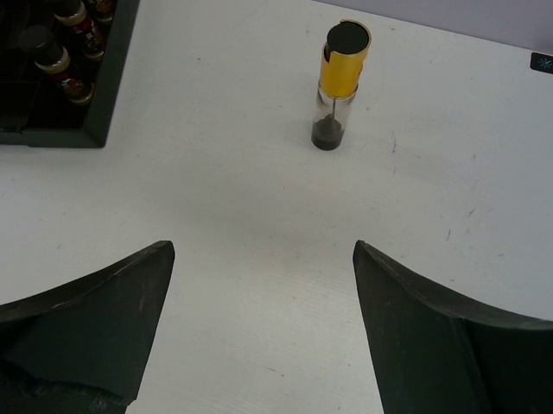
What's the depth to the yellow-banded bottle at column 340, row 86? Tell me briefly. I'd say 33.7 cm.
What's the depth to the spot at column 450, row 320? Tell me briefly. I'd say 7.0 cm.
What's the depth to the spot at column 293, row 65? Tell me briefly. I'd say 50.5 cm.
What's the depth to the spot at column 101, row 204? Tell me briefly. I'd say 43.9 cm.
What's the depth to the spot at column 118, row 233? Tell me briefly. I'd say 42.5 cm.
